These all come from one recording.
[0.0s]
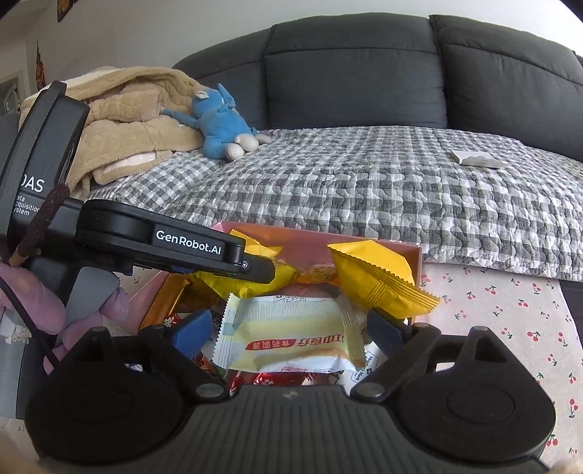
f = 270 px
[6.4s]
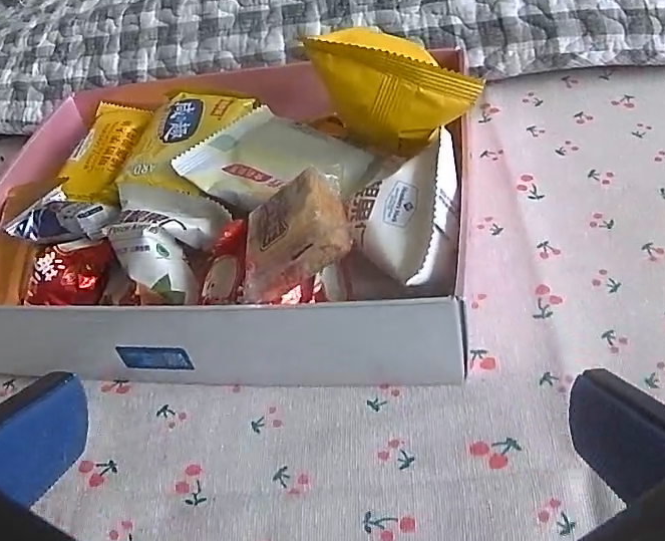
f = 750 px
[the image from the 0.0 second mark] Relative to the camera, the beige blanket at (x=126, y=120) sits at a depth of 71.4 cm.
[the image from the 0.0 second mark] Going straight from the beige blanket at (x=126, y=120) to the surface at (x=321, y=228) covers 79.8 cm.
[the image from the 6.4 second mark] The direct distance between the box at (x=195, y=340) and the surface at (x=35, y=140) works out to 20.6 cm.
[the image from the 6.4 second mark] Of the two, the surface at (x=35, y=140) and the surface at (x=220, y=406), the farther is the surface at (x=35, y=140).
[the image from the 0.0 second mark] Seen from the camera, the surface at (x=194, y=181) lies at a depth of 58.7 cm.
